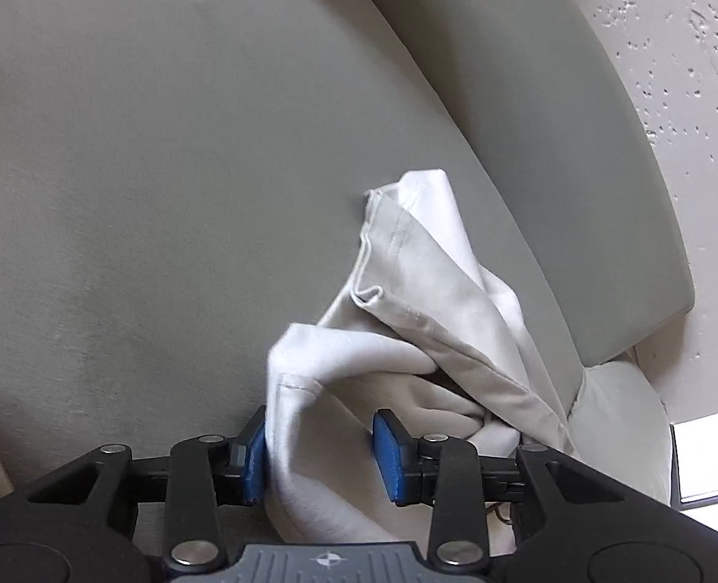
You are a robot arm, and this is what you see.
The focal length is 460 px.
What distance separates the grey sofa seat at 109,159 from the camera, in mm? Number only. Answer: 142
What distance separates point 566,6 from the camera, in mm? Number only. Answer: 504
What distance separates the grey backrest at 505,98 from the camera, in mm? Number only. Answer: 550
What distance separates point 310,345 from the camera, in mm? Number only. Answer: 158
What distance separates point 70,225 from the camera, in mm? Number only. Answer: 120
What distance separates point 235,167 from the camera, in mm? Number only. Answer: 194
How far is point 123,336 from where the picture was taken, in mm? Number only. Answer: 123
